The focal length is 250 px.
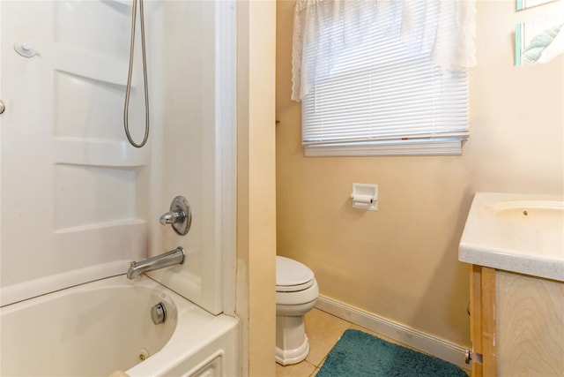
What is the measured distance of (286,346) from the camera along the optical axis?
132cm

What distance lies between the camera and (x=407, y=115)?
1.34 meters

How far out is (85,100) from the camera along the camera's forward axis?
105 cm

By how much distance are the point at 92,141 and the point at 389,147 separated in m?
1.45

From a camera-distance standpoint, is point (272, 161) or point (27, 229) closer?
point (272, 161)

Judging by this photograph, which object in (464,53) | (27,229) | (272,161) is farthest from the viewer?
(464,53)

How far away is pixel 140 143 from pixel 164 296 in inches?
25.9

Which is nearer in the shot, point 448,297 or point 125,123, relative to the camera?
point 125,123

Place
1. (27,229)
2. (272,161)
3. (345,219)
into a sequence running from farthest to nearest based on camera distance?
(345,219) > (27,229) > (272,161)

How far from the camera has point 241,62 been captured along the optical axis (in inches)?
28.4

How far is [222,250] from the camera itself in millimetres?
773

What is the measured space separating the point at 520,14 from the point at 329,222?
135 cm

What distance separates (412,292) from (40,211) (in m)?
1.78

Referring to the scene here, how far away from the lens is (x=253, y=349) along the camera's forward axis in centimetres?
76

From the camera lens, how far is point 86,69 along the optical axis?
40.5 inches

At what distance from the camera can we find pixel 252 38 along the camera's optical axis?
0.71 meters

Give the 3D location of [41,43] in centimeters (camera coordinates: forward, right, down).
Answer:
(92, -88, -53)

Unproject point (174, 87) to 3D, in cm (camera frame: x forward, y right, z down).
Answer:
(94, -40, -38)

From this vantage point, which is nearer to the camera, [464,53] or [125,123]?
[125,123]

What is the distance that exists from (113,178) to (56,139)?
25 cm

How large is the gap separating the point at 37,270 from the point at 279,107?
5.22 feet

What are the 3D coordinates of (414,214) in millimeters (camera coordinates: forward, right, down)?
(1388, 731, 141)

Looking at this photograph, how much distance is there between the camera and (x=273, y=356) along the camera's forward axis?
85 cm
